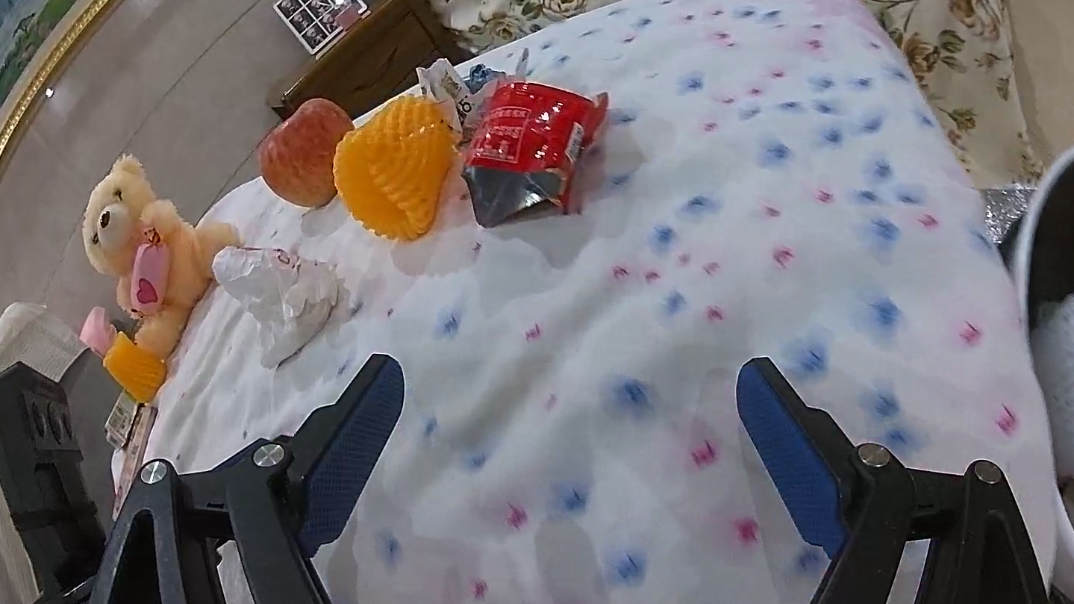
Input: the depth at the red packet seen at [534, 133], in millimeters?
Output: 182 millimeters
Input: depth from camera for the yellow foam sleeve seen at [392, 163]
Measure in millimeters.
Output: 222 millimeters
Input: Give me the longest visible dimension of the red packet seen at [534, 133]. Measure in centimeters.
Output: 6.5 centimeters
